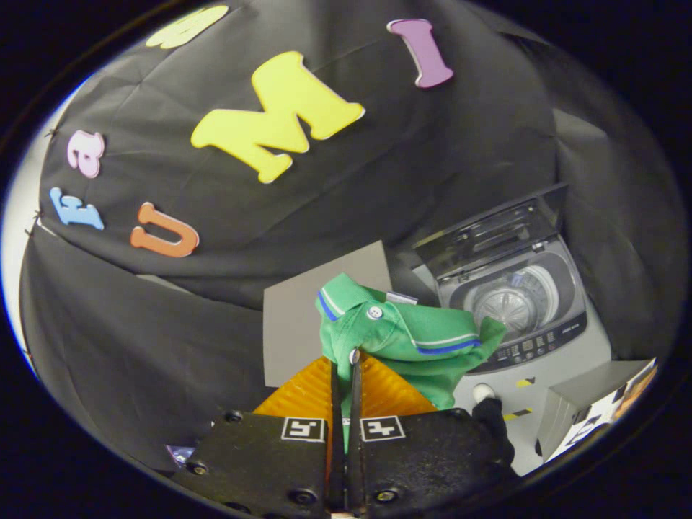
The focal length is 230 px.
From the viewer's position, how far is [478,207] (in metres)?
0.818

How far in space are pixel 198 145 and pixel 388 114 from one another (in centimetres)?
47.1

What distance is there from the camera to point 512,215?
35.9cm

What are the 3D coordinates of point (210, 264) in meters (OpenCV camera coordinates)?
(-0.557, 0.020, 0.835)

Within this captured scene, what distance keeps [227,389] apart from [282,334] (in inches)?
29.23

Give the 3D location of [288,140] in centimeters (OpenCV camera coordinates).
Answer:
(-13.5, -32.1, 46.8)

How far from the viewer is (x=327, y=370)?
11.6cm

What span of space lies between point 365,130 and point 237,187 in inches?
14.96

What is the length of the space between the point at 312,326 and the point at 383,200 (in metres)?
0.528

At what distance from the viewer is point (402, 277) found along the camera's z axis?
0.445 meters

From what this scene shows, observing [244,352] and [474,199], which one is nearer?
[474,199]

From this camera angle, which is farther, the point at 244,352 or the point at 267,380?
the point at 244,352

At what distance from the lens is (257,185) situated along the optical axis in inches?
22.75

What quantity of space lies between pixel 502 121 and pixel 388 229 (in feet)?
2.150

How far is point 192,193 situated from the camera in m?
0.529

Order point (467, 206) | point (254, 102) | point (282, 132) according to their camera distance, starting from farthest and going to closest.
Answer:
point (467, 206)
point (282, 132)
point (254, 102)

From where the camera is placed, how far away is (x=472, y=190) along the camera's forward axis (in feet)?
2.445

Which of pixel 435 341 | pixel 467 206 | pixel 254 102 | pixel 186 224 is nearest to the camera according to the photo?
pixel 435 341

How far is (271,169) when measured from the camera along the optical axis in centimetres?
53.3

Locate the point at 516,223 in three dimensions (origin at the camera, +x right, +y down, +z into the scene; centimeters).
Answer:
(34.9, -8.5, 37.5)

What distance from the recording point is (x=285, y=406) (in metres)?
0.076

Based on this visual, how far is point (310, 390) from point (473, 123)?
773 millimetres
